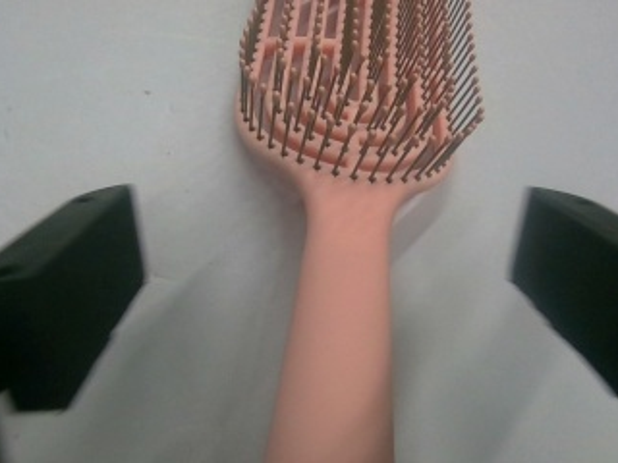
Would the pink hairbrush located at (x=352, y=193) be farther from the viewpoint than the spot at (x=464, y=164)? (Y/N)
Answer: N.
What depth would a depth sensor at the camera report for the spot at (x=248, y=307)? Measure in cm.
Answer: Roughly 11 centimeters.
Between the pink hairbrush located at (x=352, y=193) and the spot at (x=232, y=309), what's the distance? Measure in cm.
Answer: Roughly 4 centimeters.
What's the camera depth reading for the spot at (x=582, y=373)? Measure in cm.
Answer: Roughly 12 centimeters.
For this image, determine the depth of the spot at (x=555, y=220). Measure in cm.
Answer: Roughly 8 centimeters.
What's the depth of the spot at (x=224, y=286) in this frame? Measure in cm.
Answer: Roughly 11 centimeters.
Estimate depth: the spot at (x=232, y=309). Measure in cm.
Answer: Roughly 11 centimeters.
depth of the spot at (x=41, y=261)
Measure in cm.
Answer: Roughly 6 centimeters.
